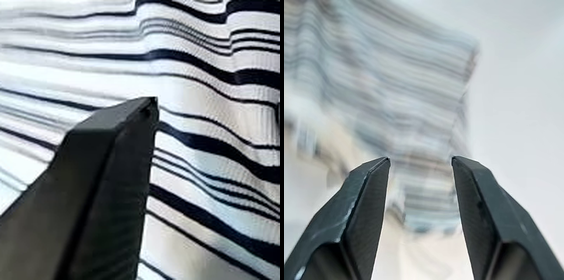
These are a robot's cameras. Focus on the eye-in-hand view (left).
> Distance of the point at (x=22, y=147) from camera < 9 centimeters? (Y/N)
N
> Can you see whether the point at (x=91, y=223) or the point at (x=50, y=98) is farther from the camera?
The point at (x=50, y=98)
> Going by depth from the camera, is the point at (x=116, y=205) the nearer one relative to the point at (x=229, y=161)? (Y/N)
Y
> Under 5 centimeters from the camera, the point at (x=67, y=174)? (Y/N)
N
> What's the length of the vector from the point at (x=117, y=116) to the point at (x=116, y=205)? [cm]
1.8 centimeters
